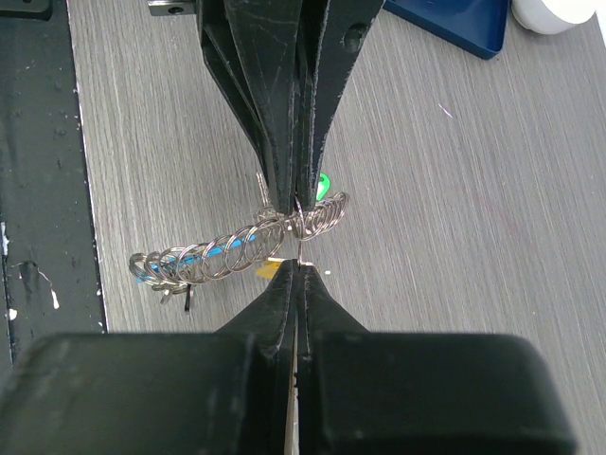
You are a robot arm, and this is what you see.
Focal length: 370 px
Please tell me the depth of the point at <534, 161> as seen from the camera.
0.457 m.
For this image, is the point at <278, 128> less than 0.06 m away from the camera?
No.
